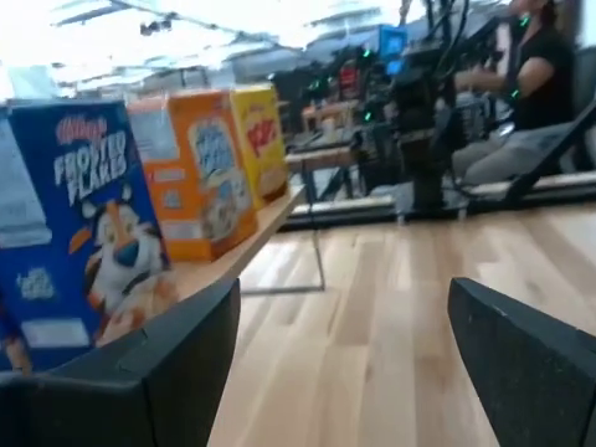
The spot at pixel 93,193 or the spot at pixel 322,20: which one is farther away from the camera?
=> The spot at pixel 322,20.
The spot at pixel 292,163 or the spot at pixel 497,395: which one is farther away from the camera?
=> The spot at pixel 292,163.
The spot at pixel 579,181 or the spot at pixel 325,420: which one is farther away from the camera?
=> The spot at pixel 579,181.
